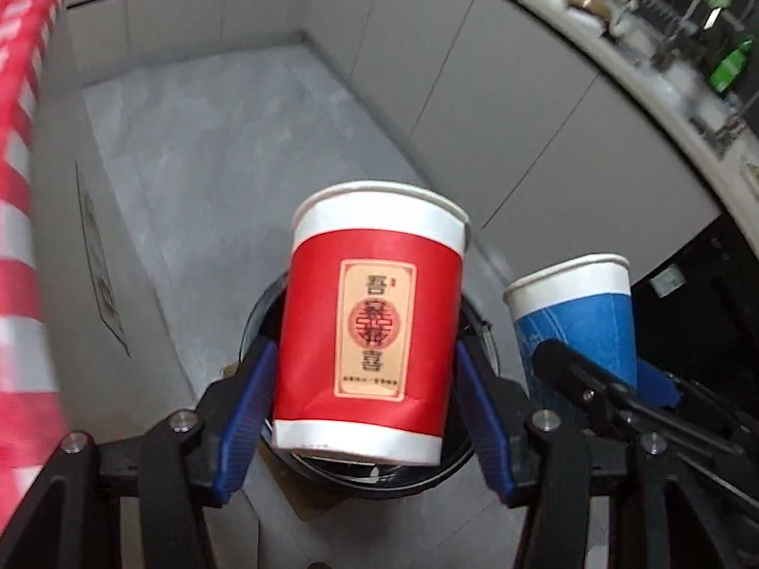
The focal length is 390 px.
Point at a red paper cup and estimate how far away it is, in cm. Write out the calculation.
Location: (379, 251)
Edge pixels: (284, 312), (456, 331)
Size in pixels = √((456 - 284)² + (331 - 312)²) = 173 px
Actual size ≈ 5.2 cm
Depth = focal length × actual size / size in pixels = 390 × 5.2 / 173 = 11.7 cm
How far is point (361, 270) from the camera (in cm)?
10.9
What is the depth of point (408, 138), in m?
1.412
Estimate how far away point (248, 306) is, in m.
1.016
